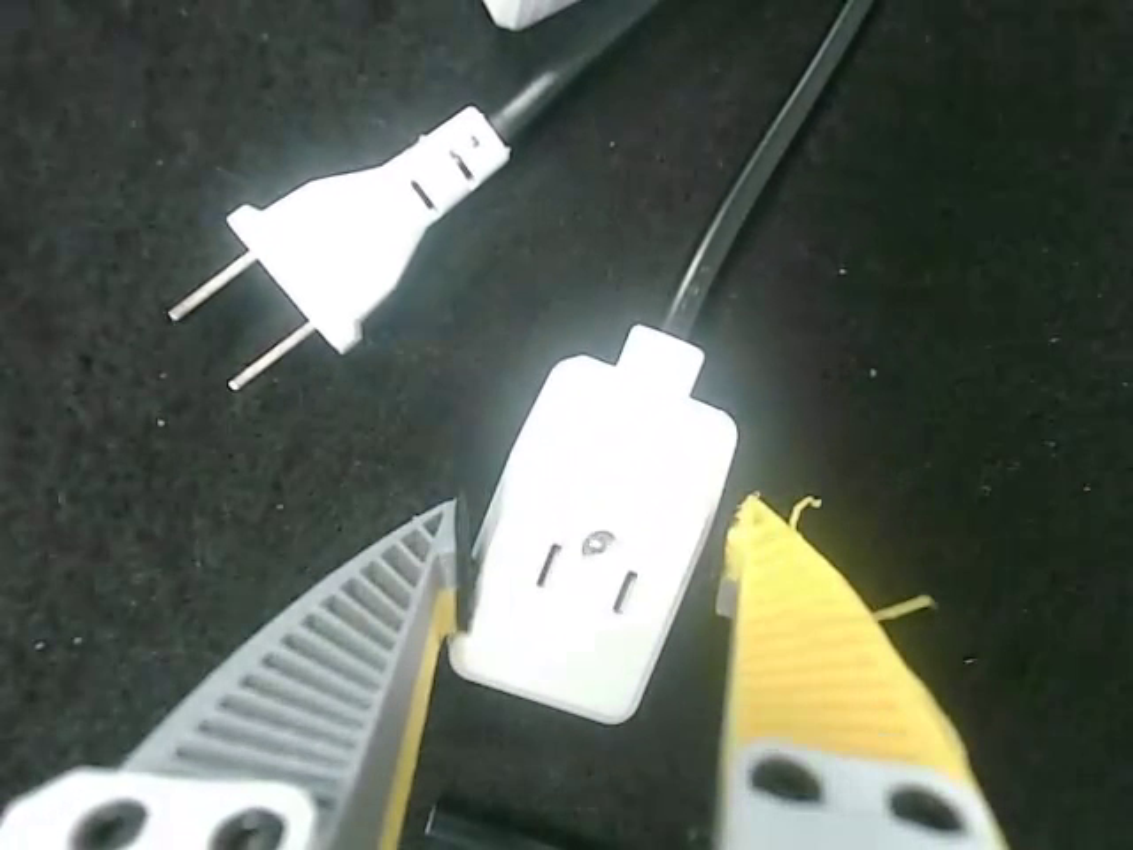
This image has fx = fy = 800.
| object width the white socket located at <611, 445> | 33 mm. |
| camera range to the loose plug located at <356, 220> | 118 mm. |
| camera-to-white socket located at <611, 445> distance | 120 mm. |
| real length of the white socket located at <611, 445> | 59 mm. |
